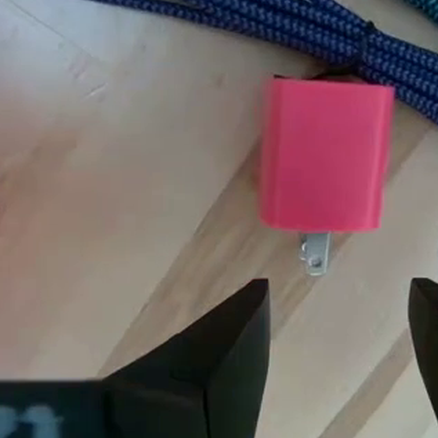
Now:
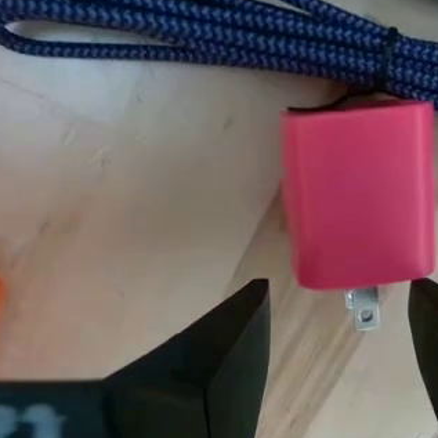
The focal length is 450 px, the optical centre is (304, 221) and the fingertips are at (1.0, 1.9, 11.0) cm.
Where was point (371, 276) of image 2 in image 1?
[325, 225]
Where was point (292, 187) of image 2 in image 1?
[270, 141]
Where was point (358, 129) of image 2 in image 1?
[333, 101]
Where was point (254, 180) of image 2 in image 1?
[235, 136]
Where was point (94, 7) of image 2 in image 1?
out of view
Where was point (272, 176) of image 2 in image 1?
[250, 133]
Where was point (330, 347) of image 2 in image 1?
[281, 296]
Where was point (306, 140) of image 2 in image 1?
[288, 103]
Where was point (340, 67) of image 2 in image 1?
[323, 46]
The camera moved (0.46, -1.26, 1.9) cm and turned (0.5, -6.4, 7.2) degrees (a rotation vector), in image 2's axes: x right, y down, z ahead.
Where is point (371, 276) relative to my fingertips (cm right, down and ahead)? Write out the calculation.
Match in image 1: (325, 225)
Lens distortion: small
Without the rotation = (325, 225) rotated by (-0.5, 6.4, -7.2) degrees = (376, 223)
Shift in y = 223 − 276 = -53 px
Pixels from centre = 223 − 221 = 2 px
Depth = (focal length × move down − pixels from centre × move ahead) ÷ shift = (450 × (-1.26) − 2 × 1.9) ÷ (-53) = (-567 − 3.8) ÷ (-53) = -570.8 ÷ (-53) = 10.8 cm
Right of the camera = (x − centre x) × depth ÷ focal length = (371 − 304) × 10.8 ÷ 450 = 1.6 cm
Down from the camera = (y − centre y) × depth ÷ focal length = (276 − 221) × 10.8 ÷ 450 = 1.3 cm
From the fingertips = (right, down, depth) − fingertips = (1.6, 1.3, 10.8) − (1.0, 1.9, 11.0) = (0.6, -0.6, -0.2) cm
Between the fingers? yes
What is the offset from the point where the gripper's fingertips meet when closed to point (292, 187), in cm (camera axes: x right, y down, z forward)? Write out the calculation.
Match in image 1: (270, 141)
Lens distortion: small
Without the rotation = (270, 141) rotated by (-0.5, 6.4, -7.2) degrees = (311, 147)
Shift in y = 147 − 187 = -40 px
Pixels from centre = 147 − 221 = -74 px
Depth = (focal length × move down − pixels from centre × move ahead) ÷ shift = (450 × (-1.26) − (-74) × 1.9) ÷ (-40) = (-567 − (-140.6)) ÷ (-40) = -426.4 ÷ (-40) = 10.7 cm
Right of the camera = (x − centre x) × depth ÷ focal length = (292 − 304) × 10.7 ÷ 450 = -0.3 cm
Down from the camera = (y − centre y) × depth ÷ focal length = (187 − 221) × 10.7 ÷ 450 = -0.8 cm
From the fingertips = (right, down, depth) − fingertips = (-0.3, -0.8, 10.7) − (1.0, 1.9, 11.0) = (-1.3, -2.7, -0.3) cm
Between the fingers? no
